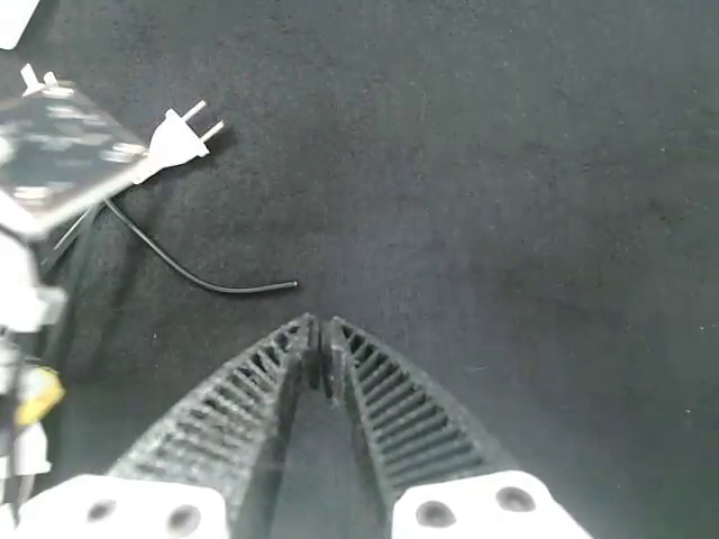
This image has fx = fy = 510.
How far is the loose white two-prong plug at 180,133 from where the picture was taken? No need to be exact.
25 cm
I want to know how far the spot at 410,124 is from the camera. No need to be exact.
25 cm
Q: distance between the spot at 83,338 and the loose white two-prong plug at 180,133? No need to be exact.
11 cm
